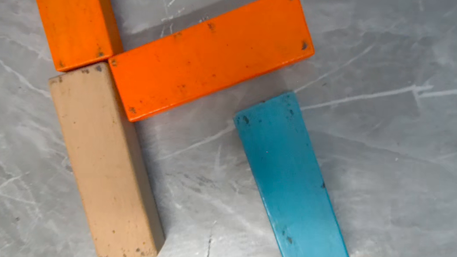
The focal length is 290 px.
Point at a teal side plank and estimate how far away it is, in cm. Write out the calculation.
Location: (269, 124)
Opposite edges: (265, 208), (325, 187)
Apparent size = √((325 − 265)² + (208 − 187)²) = 64 px
Real size ≈ 2.9 cm
Distance = focal length × real size / apparent size = 290 × 2.9 / 64 = 13.1 cm
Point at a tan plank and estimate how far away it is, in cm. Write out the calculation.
Location: (99, 131)
Opposite edges: (74, 174), (141, 155)
Apparent size = √((141 − 74)² + (174 − 155)²) = 70 px
Real size ≈ 3.2 cm
Distance = focal length × real size / apparent size = 290 × 3.2 / 70 = 13.3 cm
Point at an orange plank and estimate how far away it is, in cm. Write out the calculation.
Location: (255, 39)
Opposite edges: (118, 92), (305, 20)
Apparent size = √((305 − 118)² + (92 − 20)²) = 200 px
Real size ≈ 9.0 cm
Distance = focal length × real size / apparent size = 290 × 9.0 / 200 = 13.1 cm
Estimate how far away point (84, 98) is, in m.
0.136
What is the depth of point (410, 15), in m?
0.140
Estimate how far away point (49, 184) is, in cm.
15.7
